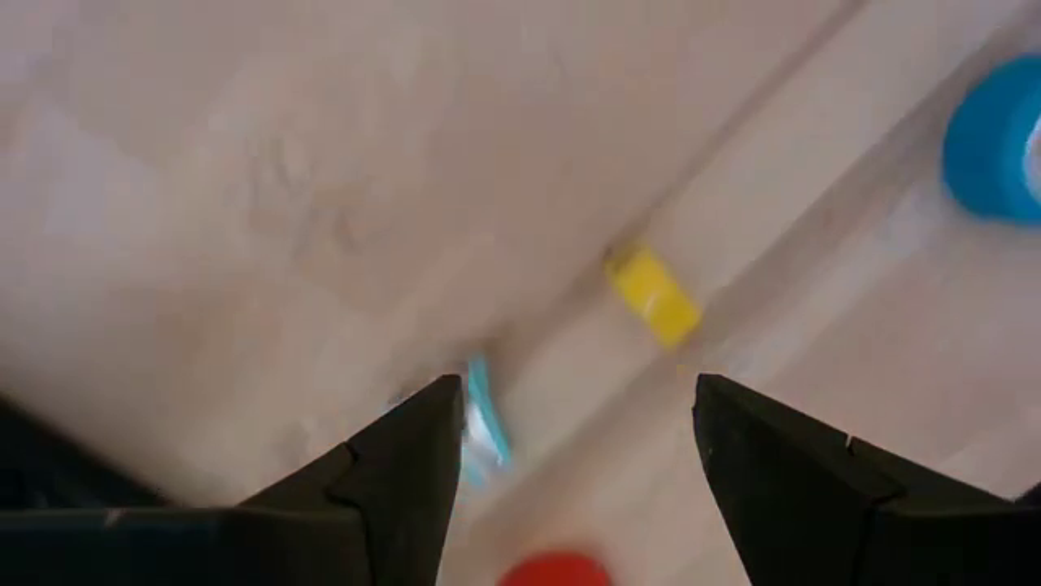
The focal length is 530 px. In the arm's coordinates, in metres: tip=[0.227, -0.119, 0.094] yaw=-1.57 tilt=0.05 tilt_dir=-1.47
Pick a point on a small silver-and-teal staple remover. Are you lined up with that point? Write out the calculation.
Small silver-and-teal staple remover: pixel (477, 419)
Spot straight below the gripper: (537, 260)
Gap right in the picture ≈ -0.025 m
Gap up in the picture ≈ -0.062 m
Picture right, in the arm's axes = (cos(yaw), sin(yaw)) = (cos(-1.57), sin(-1.57)) = (0.001, -1.000)
Picture up, in the arm's axes = (-sin(yaw), cos(yaw)) = (1.000, 0.001)
Move = gap right × picture right + gap up × picture up = -0.025 × (0.001, -1.000) + (-0.062) × (1.000, 0.001) = (-0.062, 0.025) m
New position = tip + move = (0.227, -0.119) + (-0.062, 0.025) = (0.165, -0.094) m
Length of the move = √((-0.062)² + 0.025²) = 0.067 m
Lined up (within 0.02 m)? 0.067 ≥ 0.02, so no
